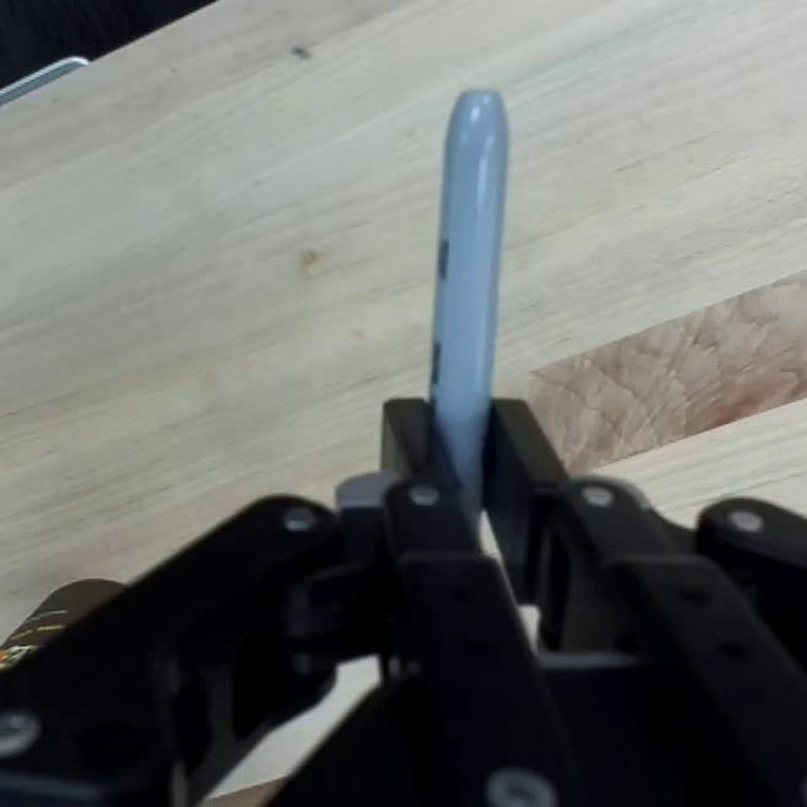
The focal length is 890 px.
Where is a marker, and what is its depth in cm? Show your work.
Location: (471, 283)
Edges: (434, 299), (498, 303)
Apparent size = √((498 - 434)² + (303 - 299)²) = 64 px
Physical size ≈ 1.1 cm
Depth = focal length · physical size / apparent size = 890 · 1.1 / 64 = 15.3 cm
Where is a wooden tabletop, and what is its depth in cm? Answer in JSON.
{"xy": [122, 296], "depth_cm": 31.3}
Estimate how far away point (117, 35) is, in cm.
112.8
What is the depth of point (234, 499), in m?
0.331
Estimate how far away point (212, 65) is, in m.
0.287
